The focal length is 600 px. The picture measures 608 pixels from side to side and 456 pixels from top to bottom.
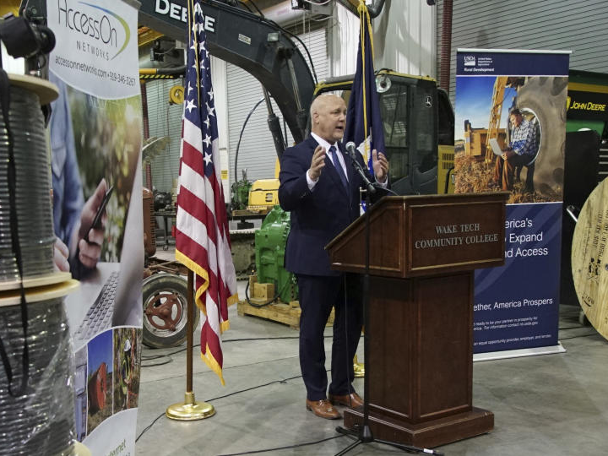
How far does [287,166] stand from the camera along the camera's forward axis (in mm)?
3378

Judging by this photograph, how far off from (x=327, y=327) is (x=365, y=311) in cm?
312

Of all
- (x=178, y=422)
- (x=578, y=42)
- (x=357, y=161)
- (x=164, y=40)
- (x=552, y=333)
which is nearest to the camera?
(x=357, y=161)

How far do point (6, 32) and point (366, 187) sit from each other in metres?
1.90

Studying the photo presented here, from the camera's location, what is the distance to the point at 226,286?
12.0 feet

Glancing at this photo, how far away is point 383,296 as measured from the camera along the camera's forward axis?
311cm

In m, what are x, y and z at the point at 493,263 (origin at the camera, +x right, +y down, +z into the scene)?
(1.01, 0.19, 3.16)

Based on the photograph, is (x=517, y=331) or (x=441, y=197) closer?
(x=441, y=197)

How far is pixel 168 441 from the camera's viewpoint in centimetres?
317

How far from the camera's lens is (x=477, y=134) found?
181 inches

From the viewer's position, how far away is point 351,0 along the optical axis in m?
5.11

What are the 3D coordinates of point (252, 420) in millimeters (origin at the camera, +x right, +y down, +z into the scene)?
(-296, 1118, 3447)

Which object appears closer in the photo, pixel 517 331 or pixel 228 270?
pixel 228 270

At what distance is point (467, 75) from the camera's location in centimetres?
452

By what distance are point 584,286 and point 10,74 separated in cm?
505

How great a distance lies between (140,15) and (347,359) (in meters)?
3.49

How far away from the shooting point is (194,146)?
3.44 m

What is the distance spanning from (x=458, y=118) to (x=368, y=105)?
0.86 m

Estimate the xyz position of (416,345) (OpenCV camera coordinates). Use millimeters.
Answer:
(559, 585, 2958)

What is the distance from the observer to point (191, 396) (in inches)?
141

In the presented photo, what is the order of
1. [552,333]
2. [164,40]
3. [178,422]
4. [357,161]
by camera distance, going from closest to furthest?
[357,161] < [178,422] < [552,333] < [164,40]

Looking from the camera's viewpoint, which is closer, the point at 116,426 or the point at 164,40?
the point at 116,426

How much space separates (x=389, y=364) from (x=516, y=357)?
81.6 inches
